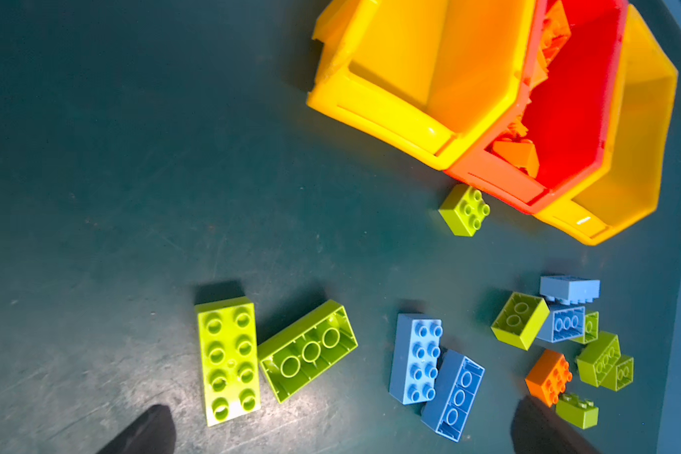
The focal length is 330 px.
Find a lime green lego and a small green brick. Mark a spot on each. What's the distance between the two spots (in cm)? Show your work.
Lime green lego: pixel (296, 355), depth ~ 21.9 cm
Small green brick: pixel (519, 322), depth ~ 32.5 cm
Difference across the image ~ 20.3 cm
Depth difference = 32.5 - 21.9 = 10.6 cm
Straight-line distance = sqrt(difference across the image**2 + depth difference**2) = sqrt(20.3**2 + 10.6**2) = 22.9 cm
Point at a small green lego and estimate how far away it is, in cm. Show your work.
Location: (466, 210)
Edge pixels: (446, 198), (481, 223)
Apparent span = sqrt((481 - 446)**2 + (223 - 198)**2) = 43 px
True span ~ 3.7 cm
Distance from the camera = focal length * true span / apparent span = 330 * 3.7 / 43 = 28.4 cm
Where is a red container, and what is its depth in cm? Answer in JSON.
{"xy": [565, 109], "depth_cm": 29.4}
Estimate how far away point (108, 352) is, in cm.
18.4
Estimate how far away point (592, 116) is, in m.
0.275
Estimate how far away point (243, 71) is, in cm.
21.1
